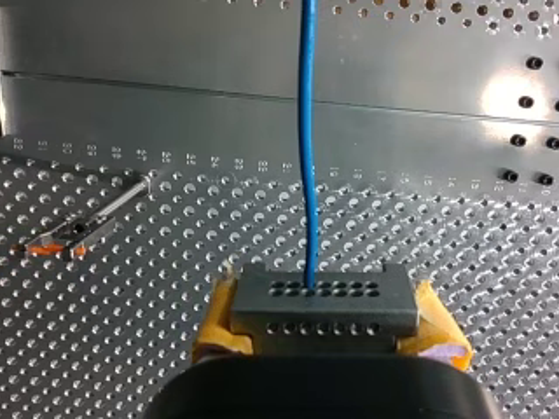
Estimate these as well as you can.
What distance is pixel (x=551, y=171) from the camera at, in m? Maybe 0.427 meters.
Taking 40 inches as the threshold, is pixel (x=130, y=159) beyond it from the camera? no
